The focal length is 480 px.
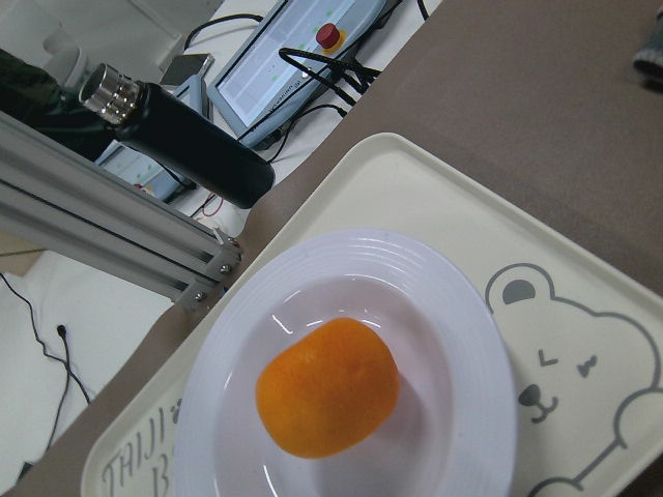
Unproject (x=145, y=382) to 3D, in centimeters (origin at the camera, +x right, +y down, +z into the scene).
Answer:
(-16.2, 11.8, 41.5)

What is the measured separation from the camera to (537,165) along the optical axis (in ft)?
0.937

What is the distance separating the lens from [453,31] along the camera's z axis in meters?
0.375

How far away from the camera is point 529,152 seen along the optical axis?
0.960 feet

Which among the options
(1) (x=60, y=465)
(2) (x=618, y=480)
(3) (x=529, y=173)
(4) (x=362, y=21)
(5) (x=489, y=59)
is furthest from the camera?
(4) (x=362, y=21)

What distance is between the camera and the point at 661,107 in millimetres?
255

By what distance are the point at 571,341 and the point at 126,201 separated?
0.289 meters

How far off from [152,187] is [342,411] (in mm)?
624

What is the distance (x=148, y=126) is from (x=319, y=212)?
0.235 m

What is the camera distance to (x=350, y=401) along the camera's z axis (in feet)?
0.695

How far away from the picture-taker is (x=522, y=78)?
31.8 centimetres

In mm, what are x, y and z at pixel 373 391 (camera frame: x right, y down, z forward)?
(19, 67, 219)

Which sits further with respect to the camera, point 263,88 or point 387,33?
point 263,88

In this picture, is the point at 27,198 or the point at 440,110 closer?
the point at 27,198

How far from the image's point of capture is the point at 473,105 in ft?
1.093

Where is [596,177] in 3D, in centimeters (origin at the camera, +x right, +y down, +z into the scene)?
(14.5, -3.8, 26.2)

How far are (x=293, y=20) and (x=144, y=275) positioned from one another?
19.42 inches

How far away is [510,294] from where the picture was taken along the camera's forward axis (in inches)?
10.29

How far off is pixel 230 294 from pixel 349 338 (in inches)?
7.19

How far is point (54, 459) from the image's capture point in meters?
0.452

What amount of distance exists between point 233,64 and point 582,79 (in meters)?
0.586

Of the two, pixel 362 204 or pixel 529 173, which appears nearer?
pixel 529 173

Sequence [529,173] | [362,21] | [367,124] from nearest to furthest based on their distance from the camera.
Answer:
[529,173], [367,124], [362,21]
